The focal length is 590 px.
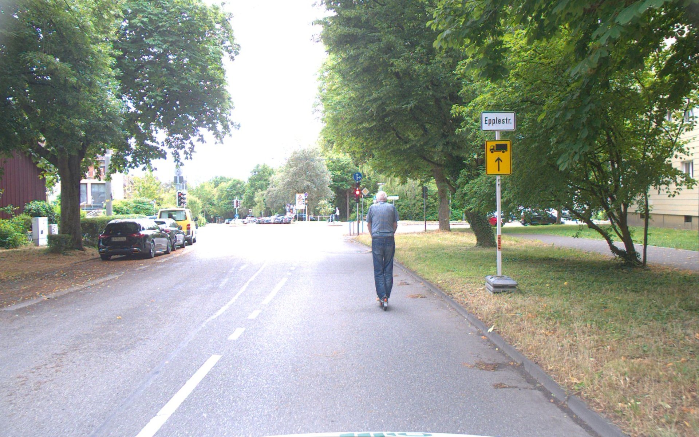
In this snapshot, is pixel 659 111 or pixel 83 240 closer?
pixel 659 111

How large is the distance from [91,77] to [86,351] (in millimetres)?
7531

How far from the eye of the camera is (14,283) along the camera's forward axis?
14.1 meters

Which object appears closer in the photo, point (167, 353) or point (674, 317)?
point (167, 353)

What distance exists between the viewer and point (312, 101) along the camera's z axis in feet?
106

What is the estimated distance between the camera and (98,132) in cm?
1512

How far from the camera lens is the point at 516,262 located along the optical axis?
51.2 feet

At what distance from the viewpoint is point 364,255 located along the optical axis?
23.3 m

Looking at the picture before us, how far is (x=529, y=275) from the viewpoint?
1263 cm

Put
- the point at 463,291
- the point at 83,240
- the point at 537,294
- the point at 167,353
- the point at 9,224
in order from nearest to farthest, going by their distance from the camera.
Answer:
the point at 167,353, the point at 537,294, the point at 463,291, the point at 83,240, the point at 9,224

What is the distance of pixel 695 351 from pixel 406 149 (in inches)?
620

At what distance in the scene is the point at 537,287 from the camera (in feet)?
34.0

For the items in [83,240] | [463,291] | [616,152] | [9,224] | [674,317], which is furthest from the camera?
[9,224]

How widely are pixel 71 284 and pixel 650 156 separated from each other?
42.2ft

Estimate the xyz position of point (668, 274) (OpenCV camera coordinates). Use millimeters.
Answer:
(6341, 1146, 11881)

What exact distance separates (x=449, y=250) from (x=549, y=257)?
4.85 metres

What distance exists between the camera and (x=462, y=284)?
37.9ft

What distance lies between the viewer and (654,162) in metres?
10.3

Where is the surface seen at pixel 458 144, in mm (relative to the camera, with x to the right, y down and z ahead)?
(3529, -2297, 20134)

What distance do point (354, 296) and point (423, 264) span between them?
17.0 feet

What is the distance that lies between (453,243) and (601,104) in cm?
1297

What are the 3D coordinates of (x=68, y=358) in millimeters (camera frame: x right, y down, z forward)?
(-3078, 1466, 6320)

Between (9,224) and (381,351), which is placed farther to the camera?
(9,224)
